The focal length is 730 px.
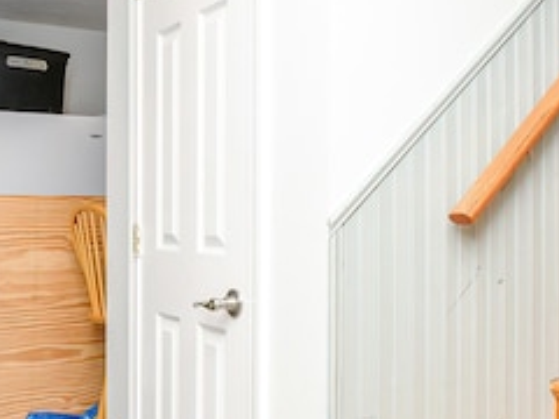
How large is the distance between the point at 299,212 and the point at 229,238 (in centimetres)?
28

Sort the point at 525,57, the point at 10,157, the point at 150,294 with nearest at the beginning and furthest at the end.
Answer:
the point at 525,57 → the point at 150,294 → the point at 10,157

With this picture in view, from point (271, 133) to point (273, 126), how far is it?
0.06 feet

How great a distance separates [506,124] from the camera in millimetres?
1761

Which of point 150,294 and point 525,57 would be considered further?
point 150,294

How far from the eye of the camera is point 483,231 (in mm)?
1698

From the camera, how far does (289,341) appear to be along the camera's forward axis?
1.61 metres

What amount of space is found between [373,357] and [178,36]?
107 cm

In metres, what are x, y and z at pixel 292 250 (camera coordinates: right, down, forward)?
(0.02, 0.09, 1.61)

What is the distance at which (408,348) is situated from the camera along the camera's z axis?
1562mm

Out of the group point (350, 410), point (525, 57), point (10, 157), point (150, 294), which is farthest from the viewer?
point (10, 157)

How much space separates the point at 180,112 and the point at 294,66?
1.72ft

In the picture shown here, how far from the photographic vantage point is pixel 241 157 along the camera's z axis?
1778 mm

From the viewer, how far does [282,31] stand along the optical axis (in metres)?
1.65

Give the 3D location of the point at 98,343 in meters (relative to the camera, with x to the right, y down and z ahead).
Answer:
(-0.97, 0.72, 3.78)

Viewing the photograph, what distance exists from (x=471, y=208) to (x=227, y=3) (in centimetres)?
79

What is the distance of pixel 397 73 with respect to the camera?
160 centimetres

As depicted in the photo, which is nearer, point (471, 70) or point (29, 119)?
point (471, 70)

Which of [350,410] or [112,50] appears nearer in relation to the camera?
[350,410]

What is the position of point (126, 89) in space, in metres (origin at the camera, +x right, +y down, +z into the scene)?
(-0.50, -0.39, 2.34)

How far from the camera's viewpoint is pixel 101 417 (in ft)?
9.74

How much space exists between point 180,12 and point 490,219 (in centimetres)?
99

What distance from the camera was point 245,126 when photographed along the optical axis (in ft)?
5.77
